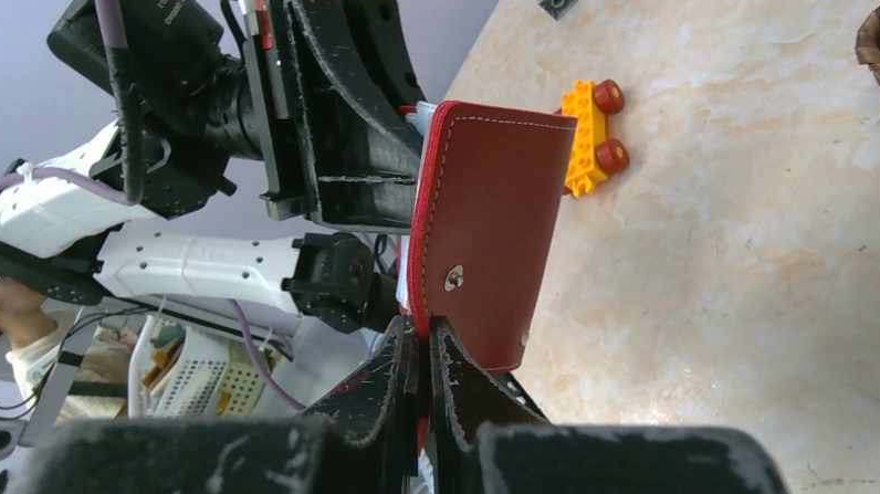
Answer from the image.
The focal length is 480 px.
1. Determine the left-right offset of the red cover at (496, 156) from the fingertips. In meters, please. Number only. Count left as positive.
-0.022
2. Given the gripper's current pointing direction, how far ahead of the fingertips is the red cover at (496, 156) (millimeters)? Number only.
35
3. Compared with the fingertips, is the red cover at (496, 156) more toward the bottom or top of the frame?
top
